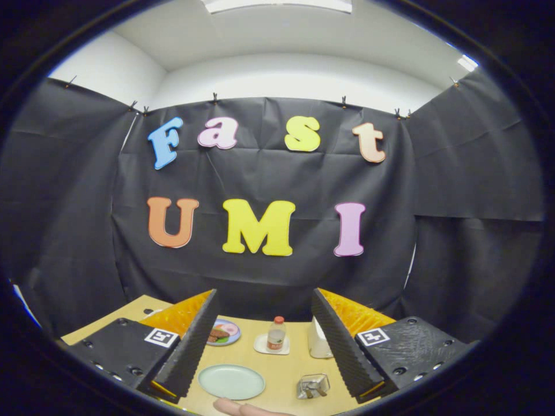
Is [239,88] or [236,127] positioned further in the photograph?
[239,88]

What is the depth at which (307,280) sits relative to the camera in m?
0.866

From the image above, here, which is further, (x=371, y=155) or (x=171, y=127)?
(x=171, y=127)

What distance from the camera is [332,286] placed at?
0.862 meters

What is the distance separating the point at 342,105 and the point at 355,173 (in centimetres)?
59.0

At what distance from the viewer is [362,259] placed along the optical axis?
2.871 feet

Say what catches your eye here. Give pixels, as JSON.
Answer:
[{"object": "tan bench", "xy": [284, 370]}]

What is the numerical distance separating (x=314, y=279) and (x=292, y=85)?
148.0 cm

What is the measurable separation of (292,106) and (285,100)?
2.95 inches

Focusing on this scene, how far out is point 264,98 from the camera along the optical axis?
3.393 feet

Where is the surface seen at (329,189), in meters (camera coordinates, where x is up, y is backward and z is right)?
(0.108, -0.933, 0.267)

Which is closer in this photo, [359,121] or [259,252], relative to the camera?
[259,252]

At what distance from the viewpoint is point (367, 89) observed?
3.454 ft

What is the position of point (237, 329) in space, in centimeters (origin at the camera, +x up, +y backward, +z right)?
(-60.1, -62.2, -16.5)

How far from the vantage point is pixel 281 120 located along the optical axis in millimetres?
1008

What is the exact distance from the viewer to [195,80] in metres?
1.168

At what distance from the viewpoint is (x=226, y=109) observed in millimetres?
1033

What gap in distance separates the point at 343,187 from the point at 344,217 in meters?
0.181
